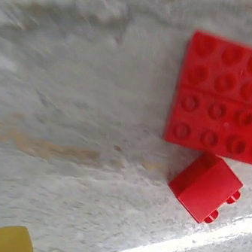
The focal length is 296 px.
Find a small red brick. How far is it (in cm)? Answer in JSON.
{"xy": [205, 187], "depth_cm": 15.3}
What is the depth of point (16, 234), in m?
0.085
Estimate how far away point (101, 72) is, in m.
0.173
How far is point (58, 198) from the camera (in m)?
0.173
